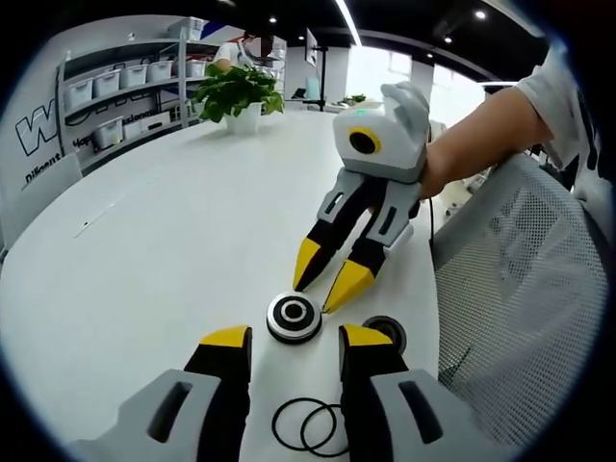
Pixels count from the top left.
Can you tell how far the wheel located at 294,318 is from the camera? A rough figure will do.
approx. 6 in
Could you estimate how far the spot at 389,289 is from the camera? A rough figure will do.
approx. 8 in
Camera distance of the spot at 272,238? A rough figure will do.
approx. 10 in
